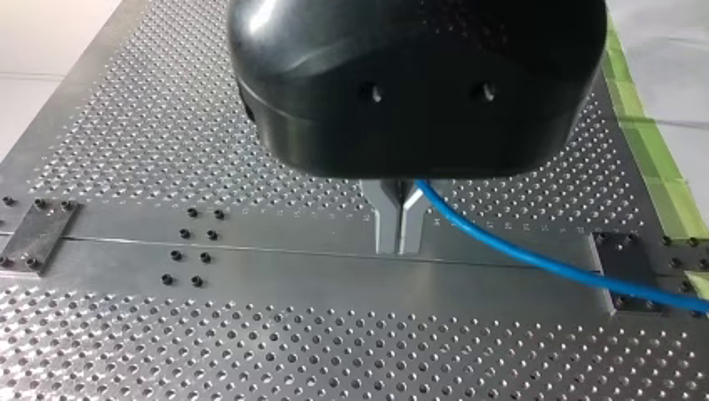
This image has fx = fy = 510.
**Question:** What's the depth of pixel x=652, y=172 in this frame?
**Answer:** Maybe 632 millimetres.

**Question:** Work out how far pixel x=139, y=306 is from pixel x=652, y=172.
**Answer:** I get 610 millimetres.

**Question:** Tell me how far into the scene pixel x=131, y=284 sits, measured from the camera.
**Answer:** I'd estimate 513 millimetres.

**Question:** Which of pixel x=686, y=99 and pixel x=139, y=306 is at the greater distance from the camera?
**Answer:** pixel x=686, y=99

